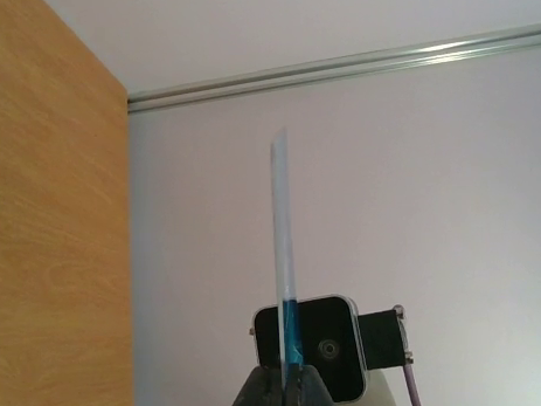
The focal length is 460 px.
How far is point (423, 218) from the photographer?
29.65 inches

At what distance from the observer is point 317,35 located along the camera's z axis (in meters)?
0.765

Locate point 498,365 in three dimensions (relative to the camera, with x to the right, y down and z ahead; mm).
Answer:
(350, 249, 676)

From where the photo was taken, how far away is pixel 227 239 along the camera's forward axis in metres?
0.792

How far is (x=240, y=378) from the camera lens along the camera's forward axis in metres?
0.727

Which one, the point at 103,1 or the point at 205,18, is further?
the point at 205,18

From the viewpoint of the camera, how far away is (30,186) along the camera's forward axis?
545 mm

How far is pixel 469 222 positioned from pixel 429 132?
6.67 inches

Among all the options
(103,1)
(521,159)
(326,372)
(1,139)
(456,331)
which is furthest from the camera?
(521,159)

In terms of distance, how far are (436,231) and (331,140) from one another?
0.237 metres

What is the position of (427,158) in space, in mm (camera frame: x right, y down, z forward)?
(268, -75, 779)

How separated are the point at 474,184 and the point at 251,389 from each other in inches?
29.96

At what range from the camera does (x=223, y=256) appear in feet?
2.573

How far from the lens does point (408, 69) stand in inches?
32.57

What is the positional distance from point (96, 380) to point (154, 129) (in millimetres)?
463

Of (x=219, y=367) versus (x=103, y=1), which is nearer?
(x=103, y=1)

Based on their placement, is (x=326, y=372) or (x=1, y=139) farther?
(x=1, y=139)

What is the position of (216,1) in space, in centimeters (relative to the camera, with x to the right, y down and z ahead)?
(-7.6, -28.6, 67.0)

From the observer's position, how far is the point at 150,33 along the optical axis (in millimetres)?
724

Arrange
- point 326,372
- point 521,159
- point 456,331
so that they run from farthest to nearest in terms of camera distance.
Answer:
point 521,159 → point 456,331 → point 326,372

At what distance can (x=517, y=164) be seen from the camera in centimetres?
75.2

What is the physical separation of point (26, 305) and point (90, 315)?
0.129m

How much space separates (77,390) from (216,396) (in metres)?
0.236
